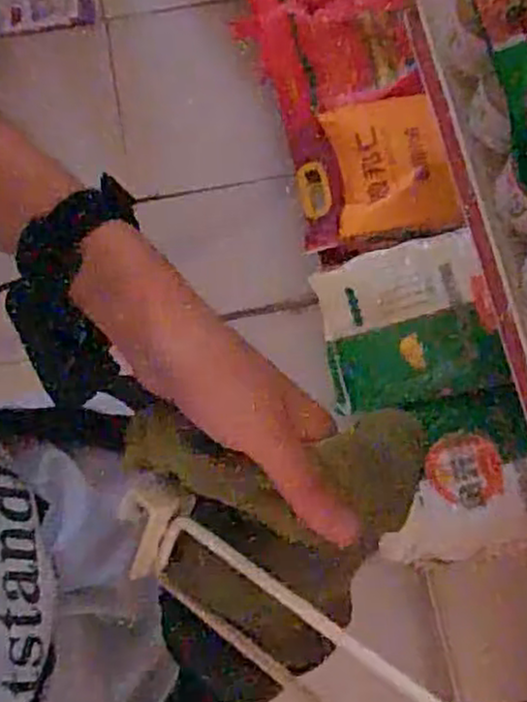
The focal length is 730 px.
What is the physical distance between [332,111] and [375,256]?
0.342 m

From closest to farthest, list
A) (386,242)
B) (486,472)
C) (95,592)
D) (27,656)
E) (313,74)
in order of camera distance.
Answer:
(27,656) < (95,592) < (486,472) < (386,242) < (313,74)

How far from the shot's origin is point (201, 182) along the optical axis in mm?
1618

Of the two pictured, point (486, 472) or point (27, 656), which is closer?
point (27, 656)

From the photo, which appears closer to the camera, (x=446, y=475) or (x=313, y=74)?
(x=446, y=475)

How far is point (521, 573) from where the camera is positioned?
1.084m

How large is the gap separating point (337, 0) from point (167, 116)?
0.547m

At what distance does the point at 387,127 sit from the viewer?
4.196 feet

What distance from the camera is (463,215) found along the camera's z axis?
1.176 m

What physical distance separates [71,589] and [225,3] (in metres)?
1.638

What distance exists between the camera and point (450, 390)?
1.157 meters

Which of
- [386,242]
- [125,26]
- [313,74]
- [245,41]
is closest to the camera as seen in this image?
[386,242]

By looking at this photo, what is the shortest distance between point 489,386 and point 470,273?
0.179 metres

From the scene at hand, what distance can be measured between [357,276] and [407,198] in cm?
17.0

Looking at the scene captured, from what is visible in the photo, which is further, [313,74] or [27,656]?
[313,74]

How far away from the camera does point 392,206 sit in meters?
1.254

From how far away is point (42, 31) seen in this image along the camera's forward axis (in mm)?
1790

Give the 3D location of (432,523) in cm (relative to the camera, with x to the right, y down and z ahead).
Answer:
(26.5, 26.9, 115.4)

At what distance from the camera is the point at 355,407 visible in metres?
1.208

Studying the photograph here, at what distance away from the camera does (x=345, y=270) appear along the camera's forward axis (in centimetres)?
121.8

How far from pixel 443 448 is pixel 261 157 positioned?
74.3cm

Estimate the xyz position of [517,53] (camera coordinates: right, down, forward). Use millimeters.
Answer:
(245, -287, 683)

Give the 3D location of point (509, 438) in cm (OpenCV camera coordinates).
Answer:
(37.7, 13.3, 112.3)
